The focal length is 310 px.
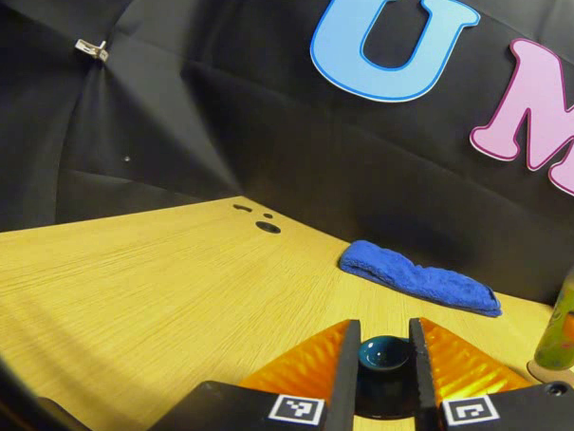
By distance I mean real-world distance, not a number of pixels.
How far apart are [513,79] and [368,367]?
26.22 inches

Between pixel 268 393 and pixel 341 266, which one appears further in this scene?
pixel 341 266

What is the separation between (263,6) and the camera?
557 mm

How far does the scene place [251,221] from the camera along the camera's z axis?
651 mm

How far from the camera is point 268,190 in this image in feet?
2.371

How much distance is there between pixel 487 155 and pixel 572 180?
22.1cm

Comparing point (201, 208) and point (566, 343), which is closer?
point (566, 343)

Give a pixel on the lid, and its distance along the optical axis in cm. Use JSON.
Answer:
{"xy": [385, 358], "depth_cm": 11.3}

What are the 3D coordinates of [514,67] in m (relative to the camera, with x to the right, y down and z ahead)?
(0.454, -0.355, 0.429)

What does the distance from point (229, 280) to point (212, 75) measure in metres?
0.530

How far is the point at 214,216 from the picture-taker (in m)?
0.602

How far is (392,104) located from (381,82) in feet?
0.193

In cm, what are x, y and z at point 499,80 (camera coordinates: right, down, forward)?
(41.9, -32.0, 45.1)

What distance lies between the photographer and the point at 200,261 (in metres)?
0.409

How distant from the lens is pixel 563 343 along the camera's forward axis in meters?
0.184

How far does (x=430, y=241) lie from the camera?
1.977 feet

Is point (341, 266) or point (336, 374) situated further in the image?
point (341, 266)

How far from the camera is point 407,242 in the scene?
0.623 metres
